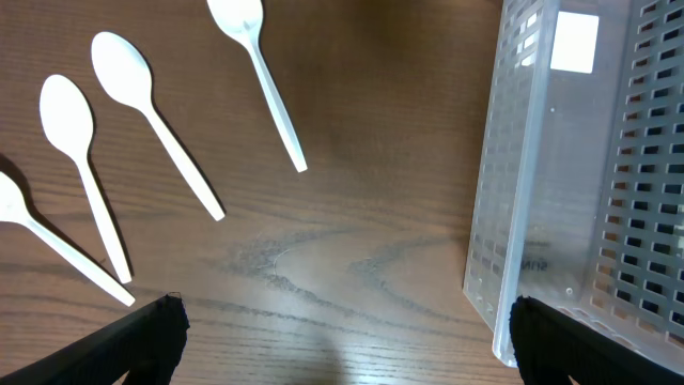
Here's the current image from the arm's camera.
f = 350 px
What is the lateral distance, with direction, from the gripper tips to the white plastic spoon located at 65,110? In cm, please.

My estimate is 21.5 centimetres to the left.

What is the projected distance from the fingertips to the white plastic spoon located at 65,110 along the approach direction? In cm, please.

Looks like 19.4 centimetres.

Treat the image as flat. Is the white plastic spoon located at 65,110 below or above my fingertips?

In the image, the white plastic spoon located at 65,110 is above the fingertips.

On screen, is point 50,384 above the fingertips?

No.

